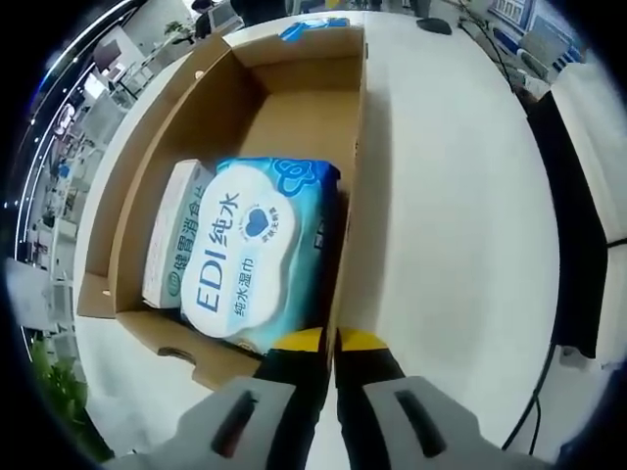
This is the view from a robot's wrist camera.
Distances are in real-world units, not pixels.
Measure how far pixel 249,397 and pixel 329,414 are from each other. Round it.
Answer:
Approximately 5 inches.
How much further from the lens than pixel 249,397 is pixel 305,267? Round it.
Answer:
Approximately 3 inches.
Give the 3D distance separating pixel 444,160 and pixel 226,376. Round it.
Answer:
Approximately 9 inches.
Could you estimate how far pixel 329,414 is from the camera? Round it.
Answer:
Approximately 5 inches.
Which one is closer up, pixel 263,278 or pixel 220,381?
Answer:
Pixel 220,381.
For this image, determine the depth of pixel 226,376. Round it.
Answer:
Approximately 3 inches.
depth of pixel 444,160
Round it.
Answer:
Approximately 7 inches.
